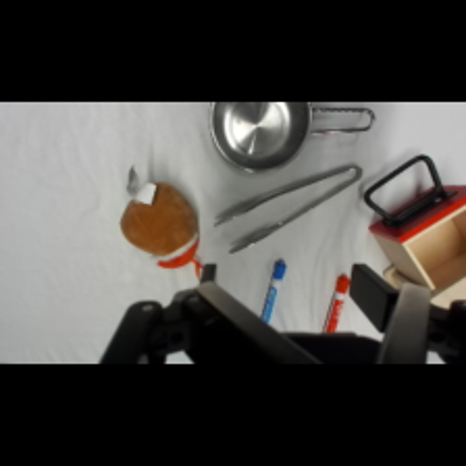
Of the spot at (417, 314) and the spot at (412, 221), the spot at (417, 314) is higher.
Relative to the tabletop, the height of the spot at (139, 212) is 7.5 centimetres.
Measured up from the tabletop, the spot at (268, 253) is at 0.0 centimetres.
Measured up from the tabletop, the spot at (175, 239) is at 6.4 centimetres.
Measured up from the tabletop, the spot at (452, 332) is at 31.8 centimetres.
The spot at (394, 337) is 33.9 centimetres above the tabletop.
